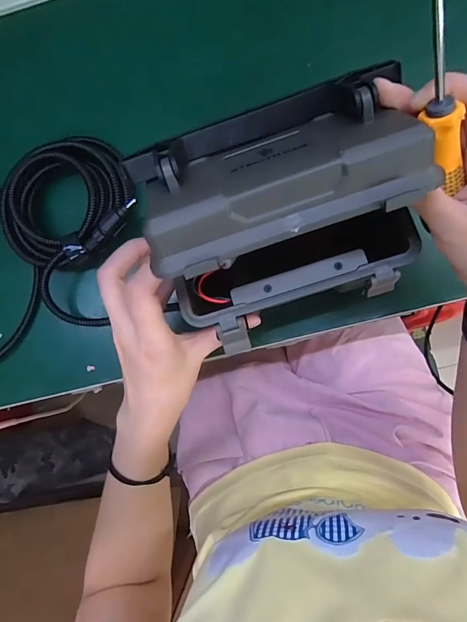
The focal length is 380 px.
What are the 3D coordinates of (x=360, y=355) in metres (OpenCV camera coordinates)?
(0.154, 0.054, 0.459)

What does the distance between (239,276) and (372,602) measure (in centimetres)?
24.7

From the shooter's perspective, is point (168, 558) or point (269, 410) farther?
point (269, 410)

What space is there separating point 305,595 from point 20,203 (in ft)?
1.251

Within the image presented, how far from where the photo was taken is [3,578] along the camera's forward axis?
0.731 m

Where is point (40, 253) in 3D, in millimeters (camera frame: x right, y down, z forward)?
(-185, -56, 362)

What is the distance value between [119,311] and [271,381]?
26.5 cm

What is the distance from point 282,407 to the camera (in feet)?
1.493

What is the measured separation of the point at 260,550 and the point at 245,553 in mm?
10

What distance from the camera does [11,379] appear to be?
416mm

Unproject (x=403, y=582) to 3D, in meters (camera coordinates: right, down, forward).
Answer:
(0.091, 0.146, 0.203)

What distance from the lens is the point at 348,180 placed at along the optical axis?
0.662 ft

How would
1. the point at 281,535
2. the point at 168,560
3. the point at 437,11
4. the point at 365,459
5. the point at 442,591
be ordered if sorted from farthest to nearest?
the point at 365,459, the point at 168,560, the point at 281,535, the point at 442,591, the point at 437,11

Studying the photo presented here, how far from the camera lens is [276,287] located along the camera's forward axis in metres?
0.271

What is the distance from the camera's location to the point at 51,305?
35.8 cm

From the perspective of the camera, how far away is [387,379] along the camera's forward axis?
1.492 feet

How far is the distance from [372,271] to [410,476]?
263 millimetres

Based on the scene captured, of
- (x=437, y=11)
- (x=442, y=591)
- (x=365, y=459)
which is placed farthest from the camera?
(x=365, y=459)

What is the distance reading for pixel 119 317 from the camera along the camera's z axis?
0.257 meters

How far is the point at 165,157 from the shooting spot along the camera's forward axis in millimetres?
222

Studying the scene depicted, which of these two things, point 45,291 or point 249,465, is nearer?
point 45,291

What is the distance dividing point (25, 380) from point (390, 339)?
1.421 ft

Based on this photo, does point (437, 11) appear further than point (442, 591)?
No
